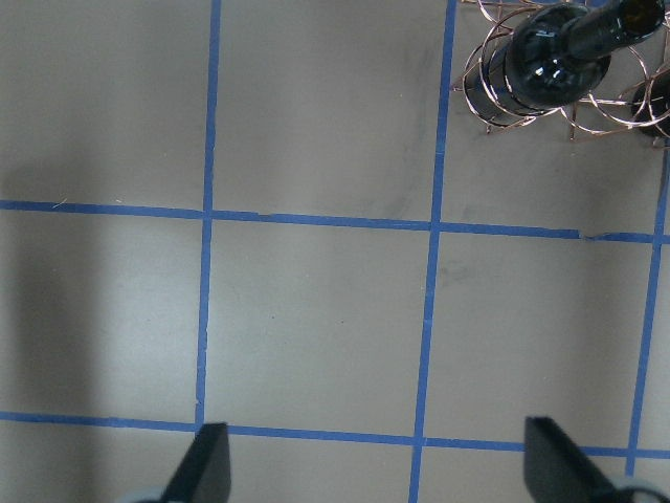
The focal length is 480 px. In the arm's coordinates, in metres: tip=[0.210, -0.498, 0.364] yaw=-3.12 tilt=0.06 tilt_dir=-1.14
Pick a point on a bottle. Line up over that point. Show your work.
Bottle: at (545, 65)
Going straight down, the gripper lands at: (358, 293)
Offset right in the image ~ 0.129 m
Offset up in the image ~ 0.179 m
Image right, in the arm's axes = (cos(yaw), sin(yaw)) = (cos(-3.12), sin(-3.12)) = (-1.000, -0.022)
Image up, in the arm's axes = (-sin(yaw), cos(yaw)) = (0.022, -1.000)
Move = offset right * image right + offset up * image up = 0.129 * (-1.000, -0.022) + 0.179 * (0.022, -1.000) = (-0.125, -0.182) m
New position = tip + move = (0.210, -0.498) + (-0.125, -0.182) = (0.085, -0.680) m
Length of the move = sqrt((-0.125)**2 + (-0.182)**2) = 0.221 m
Lined up before moving (within 0.02 m)? 0.221 >= 0.02, so no
